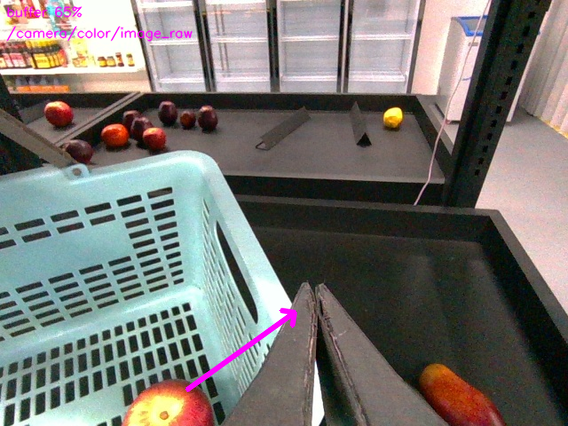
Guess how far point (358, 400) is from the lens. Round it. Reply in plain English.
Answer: Somewhere near 6 centimeters.
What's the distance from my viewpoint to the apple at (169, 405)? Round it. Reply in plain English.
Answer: 29 centimeters, roughly.
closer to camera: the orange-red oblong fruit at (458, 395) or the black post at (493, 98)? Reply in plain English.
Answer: The orange-red oblong fruit, I think.
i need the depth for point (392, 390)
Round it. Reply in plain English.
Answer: The depth is 6 centimeters.
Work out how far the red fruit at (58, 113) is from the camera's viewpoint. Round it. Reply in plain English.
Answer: Roughly 146 centimeters from the viewpoint.
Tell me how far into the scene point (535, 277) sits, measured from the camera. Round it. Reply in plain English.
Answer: Roughly 60 centimeters from the viewpoint.
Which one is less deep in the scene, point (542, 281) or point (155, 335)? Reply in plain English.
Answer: Point (155, 335) is closest.
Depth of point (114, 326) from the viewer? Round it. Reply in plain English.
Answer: The camera is 42 centimeters from point (114, 326).
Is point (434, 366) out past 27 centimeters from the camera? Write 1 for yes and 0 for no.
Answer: 1
